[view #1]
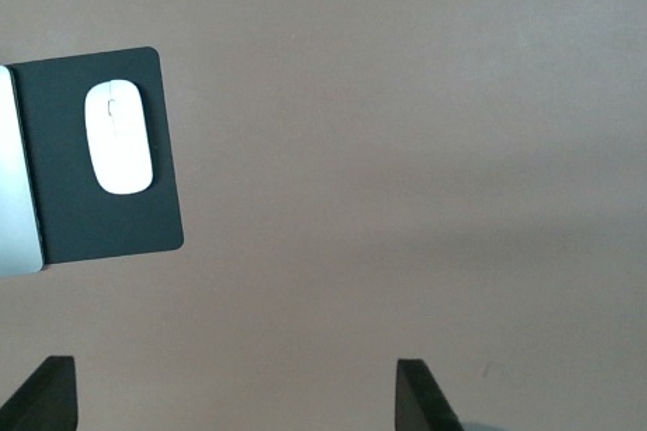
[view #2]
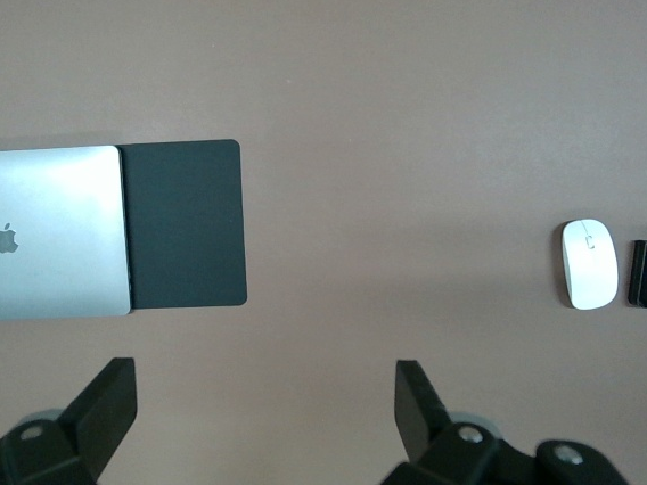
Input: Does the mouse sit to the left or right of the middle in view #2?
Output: right
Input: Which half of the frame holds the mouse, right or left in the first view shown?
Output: left
